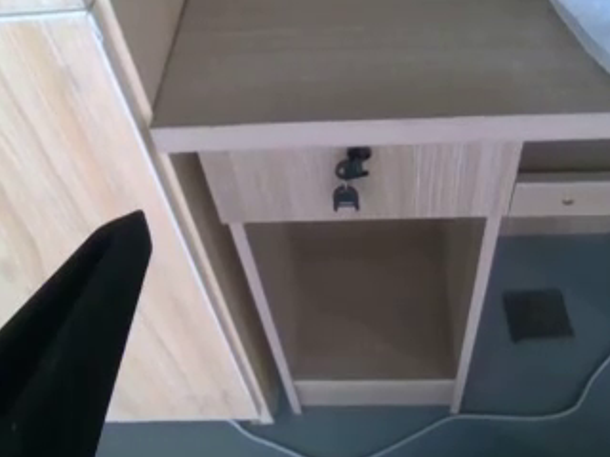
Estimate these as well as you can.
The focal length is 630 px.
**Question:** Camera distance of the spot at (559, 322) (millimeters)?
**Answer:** It's 1106 mm away.

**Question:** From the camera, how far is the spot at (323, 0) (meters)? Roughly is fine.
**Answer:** Estimated at 0.63 m.

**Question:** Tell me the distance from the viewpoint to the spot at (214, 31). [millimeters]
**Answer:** About 612 mm from the camera.

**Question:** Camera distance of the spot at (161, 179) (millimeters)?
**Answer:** 577 mm from the camera.

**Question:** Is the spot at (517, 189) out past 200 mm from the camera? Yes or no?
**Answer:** Yes

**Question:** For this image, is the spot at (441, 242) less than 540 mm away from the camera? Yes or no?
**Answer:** No

